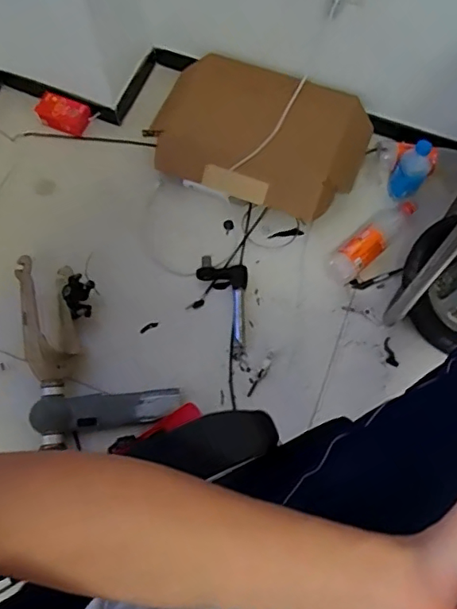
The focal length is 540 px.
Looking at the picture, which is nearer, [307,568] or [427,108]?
[307,568]

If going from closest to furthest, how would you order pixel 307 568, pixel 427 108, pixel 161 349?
pixel 307 568, pixel 161 349, pixel 427 108

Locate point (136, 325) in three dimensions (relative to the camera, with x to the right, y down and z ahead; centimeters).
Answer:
(-18.0, 4.0, 106.2)

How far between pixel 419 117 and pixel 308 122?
33.4 cm

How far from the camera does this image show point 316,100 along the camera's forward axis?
3.371 feet

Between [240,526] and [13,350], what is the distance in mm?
856

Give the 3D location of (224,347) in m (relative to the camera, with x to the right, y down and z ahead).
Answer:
(-0.007, 0.083, 1.047)

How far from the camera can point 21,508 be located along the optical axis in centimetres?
28.9

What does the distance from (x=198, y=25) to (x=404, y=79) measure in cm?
47.0

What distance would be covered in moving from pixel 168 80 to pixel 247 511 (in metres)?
1.235

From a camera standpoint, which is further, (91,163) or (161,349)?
(91,163)

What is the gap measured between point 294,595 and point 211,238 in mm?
874

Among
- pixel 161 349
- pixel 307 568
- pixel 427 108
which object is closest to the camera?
pixel 307 568

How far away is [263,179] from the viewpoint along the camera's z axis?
1.110 metres

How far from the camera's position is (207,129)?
123.5 centimetres

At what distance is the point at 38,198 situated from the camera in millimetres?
1171

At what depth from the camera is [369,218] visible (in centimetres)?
115.4

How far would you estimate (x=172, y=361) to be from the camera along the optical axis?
3.394ft

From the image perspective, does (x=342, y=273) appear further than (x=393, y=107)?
No

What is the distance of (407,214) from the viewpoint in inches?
44.88

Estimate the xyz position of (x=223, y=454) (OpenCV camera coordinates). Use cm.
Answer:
(-0.3, 10.1, 36.3)

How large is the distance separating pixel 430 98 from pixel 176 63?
0.601m

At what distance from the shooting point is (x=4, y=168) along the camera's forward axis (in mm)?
1195
